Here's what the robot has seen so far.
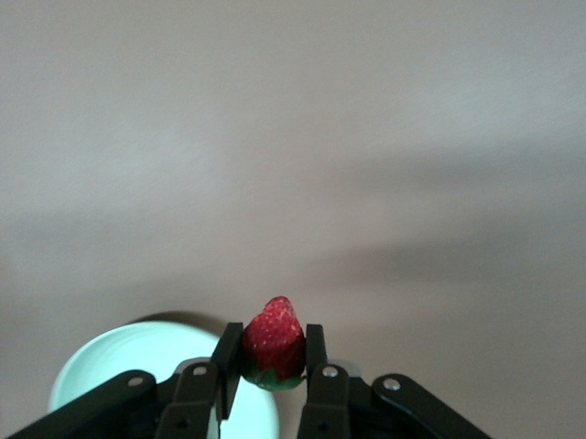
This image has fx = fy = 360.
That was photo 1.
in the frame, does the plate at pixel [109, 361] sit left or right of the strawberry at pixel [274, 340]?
left
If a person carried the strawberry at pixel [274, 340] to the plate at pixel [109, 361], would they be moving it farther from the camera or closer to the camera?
farther
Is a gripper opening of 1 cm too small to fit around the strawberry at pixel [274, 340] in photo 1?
Yep
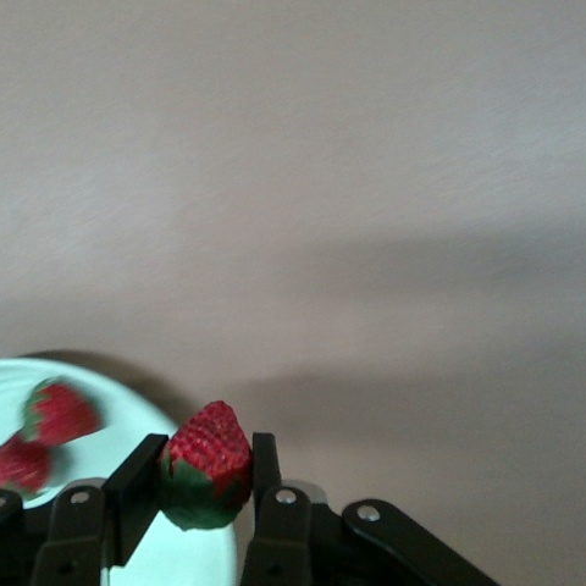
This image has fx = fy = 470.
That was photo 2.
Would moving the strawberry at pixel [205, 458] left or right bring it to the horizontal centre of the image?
right
